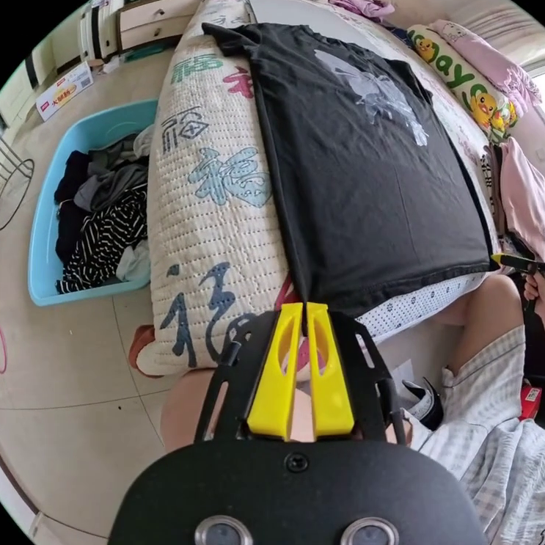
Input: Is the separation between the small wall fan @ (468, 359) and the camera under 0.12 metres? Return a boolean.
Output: Not in frame.
Input: Looking at this photo, what's the depth of the point at (441, 158)?
Output: Approximately 0.356 metres.
Input: What's farther from the viewpoint: the point at (262, 146) or the point at (260, 429)?
Output: The point at (262, 146).
